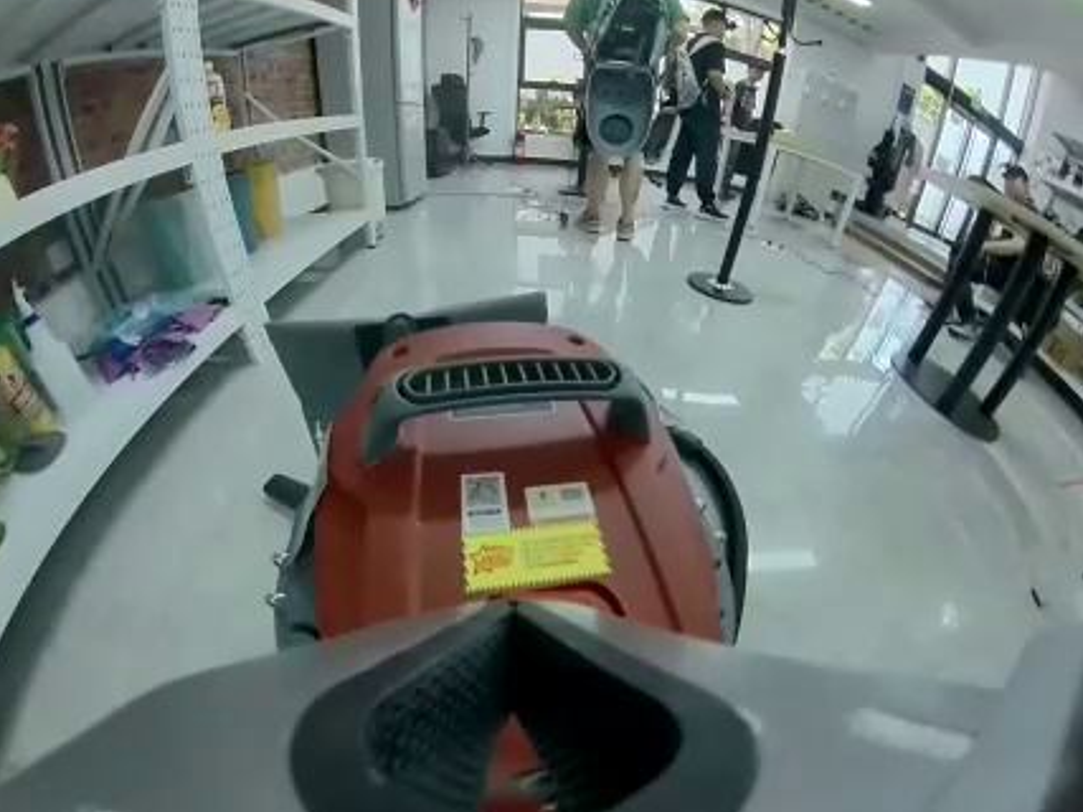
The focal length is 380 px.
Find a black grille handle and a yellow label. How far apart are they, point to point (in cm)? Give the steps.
Black grille handle: at (505, 384), depth ≈ 16.2 cm
Yellow label: at (533, 559), depth ≈ 15.2 cm
Gap across the image ≈ 7.3 cm
Depth gap = 16.2 - 15.2 = 1.0 cm
Straight-line distance = √(gap across the image² + depth gap²) = √(7.3² + 1.0²) = 7.4 cm
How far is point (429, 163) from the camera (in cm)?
332.5
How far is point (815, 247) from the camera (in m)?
2.579
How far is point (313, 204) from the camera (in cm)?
201.9
